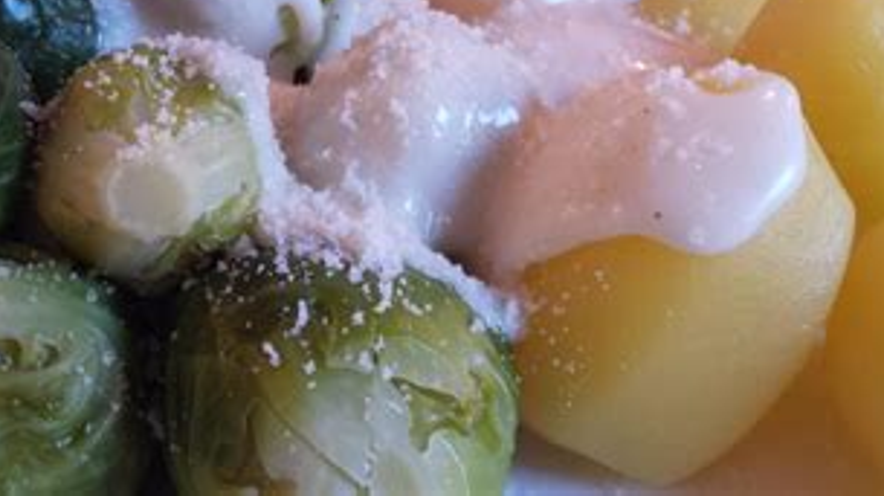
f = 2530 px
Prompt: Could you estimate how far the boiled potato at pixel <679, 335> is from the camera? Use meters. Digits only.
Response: 0.338

